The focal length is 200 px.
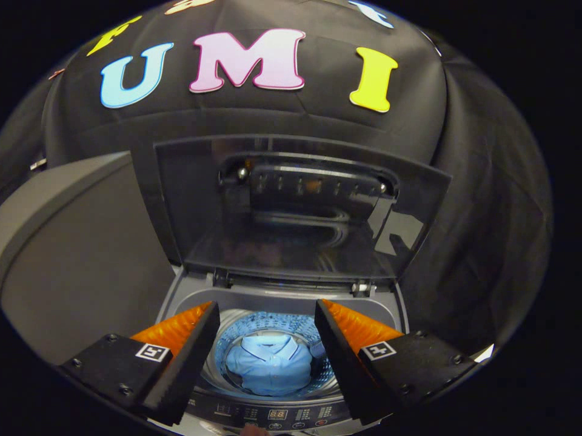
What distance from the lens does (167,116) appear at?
0.479m

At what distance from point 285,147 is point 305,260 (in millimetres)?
182

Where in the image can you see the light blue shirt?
(269,366)

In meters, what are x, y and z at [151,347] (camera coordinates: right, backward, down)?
(-0.065, -0.056, 0.072)

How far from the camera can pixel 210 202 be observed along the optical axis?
0.766 feet

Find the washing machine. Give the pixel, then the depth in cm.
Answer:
(281, 290), 29.3 cm

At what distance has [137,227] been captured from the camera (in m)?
0.212

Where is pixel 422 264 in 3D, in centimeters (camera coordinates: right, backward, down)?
(51.3, -62.1, 19.3)

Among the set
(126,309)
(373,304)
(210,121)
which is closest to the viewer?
(126,309)

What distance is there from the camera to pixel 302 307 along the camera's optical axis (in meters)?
0.287

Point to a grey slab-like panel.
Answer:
(76, 254)

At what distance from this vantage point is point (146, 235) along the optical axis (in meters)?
0.232

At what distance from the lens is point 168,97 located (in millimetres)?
435

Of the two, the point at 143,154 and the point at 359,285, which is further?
the point at 143,154

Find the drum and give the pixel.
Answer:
[270,321]

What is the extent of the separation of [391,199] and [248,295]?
256 mm

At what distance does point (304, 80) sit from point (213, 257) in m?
0.604

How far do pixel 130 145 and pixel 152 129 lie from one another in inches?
4.95

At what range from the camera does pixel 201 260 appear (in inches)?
11.17

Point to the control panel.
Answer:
(270, 415)

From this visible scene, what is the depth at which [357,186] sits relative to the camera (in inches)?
9.00

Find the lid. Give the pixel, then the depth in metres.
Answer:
(294, 206), 0.241 metres

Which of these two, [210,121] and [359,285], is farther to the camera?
[210,121]
